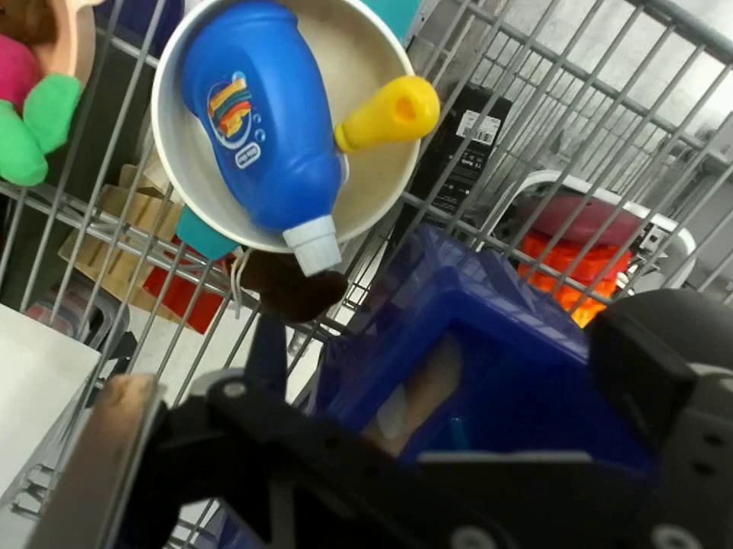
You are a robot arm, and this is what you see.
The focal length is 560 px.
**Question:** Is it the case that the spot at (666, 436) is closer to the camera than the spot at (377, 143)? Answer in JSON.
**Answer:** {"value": true}

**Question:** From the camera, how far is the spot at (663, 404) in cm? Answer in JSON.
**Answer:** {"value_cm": 13.3}

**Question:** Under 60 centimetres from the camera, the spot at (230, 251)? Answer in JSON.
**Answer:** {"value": true}

